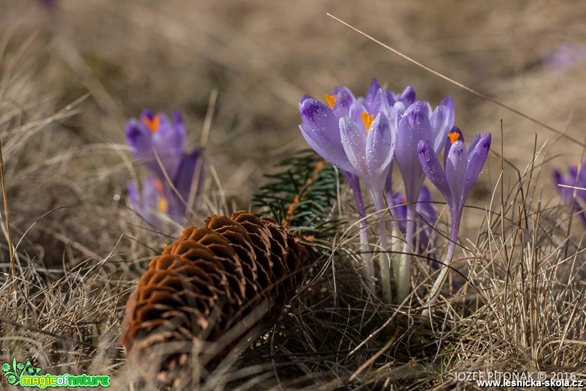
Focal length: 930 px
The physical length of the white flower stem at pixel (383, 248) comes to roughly 5.5 cm.
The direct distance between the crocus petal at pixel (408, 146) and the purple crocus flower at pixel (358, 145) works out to 2.5 cm.
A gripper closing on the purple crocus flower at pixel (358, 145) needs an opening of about 3.7 cm.
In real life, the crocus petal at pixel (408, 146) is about 4.6 cm long.
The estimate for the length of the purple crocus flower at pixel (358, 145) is 10.0 cm.
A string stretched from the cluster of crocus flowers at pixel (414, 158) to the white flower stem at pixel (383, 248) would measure 5.0 cm.
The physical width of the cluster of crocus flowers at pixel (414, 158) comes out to 9.7 cm.
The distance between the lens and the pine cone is 40.2 cm.
